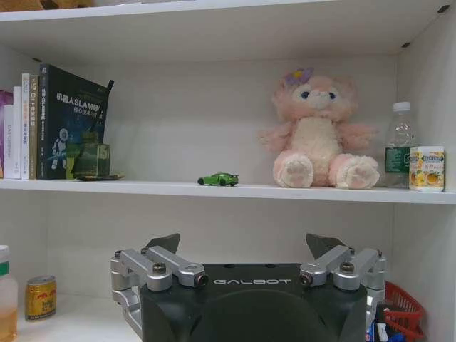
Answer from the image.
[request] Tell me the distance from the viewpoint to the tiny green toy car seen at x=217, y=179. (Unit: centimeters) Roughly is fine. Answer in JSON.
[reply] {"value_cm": 52}
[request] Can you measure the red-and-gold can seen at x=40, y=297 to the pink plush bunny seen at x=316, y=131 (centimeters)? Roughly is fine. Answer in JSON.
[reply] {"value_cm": 75}
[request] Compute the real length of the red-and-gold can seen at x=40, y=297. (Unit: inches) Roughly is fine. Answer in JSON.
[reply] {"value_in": 4}
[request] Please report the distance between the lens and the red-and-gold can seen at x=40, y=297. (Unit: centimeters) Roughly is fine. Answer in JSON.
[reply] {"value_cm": 67}
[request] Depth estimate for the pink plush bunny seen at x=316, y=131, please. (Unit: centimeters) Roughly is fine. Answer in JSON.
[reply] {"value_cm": 58}
